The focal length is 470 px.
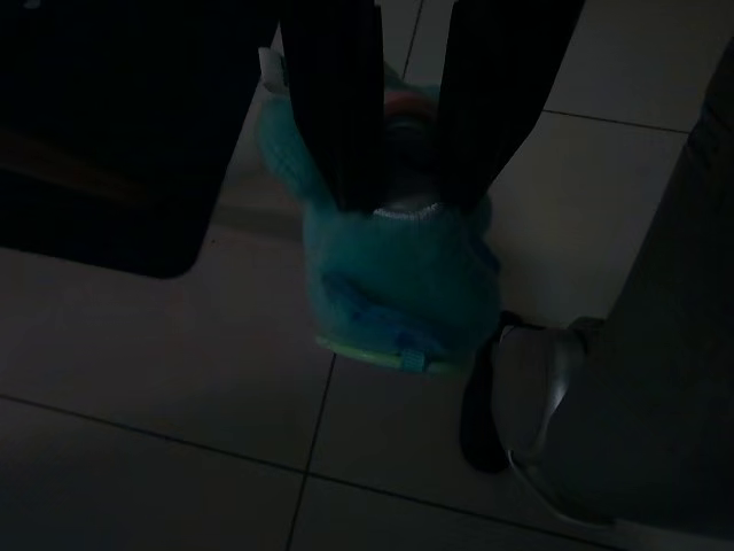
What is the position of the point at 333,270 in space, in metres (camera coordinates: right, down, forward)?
(-0.007, 0.000, 0.098)

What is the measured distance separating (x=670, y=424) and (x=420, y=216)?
0.262ft

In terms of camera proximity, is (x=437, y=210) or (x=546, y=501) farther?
(x=546, y=501)

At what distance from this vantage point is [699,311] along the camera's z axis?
0.10 meters

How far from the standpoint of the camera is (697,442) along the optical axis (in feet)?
0.34

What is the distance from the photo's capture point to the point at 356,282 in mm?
98

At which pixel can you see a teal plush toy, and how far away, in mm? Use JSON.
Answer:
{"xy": [397, 288], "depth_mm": 98}

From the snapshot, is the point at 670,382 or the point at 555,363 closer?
the point at 670,382

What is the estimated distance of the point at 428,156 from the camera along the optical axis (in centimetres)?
9.1

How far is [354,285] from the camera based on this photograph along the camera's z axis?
98mm

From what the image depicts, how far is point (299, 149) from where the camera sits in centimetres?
9.0

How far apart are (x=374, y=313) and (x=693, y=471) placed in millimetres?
83

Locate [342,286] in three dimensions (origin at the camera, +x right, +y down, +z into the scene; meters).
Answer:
(-0.005, 0.003, 0.099)

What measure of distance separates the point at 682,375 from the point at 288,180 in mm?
96

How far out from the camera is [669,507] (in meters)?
0.12

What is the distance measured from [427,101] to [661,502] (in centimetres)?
11.9

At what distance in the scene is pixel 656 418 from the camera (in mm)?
114
